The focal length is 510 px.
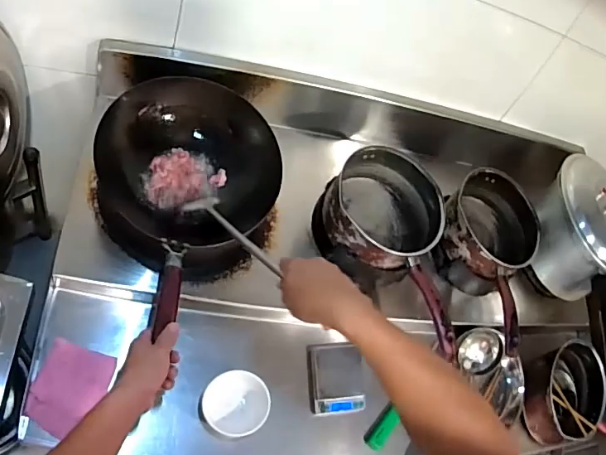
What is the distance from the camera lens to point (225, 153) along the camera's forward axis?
2.961ft

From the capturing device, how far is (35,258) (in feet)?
4.788

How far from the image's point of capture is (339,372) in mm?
911

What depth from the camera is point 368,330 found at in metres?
0.512

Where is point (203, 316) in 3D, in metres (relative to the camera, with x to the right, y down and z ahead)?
(-0.171, 0.159, 0.890)

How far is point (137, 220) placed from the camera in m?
0.843

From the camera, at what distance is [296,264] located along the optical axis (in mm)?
599

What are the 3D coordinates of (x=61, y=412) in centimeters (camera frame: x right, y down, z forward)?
(-36.4, 31.3, 72.2)

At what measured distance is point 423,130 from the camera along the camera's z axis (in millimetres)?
1295

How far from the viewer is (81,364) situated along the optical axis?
75.1 cm

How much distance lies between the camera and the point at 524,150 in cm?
136.6

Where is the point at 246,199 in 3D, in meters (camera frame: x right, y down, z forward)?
(-0.097, -0.048, 0.869)

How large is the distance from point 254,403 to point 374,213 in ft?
1.506
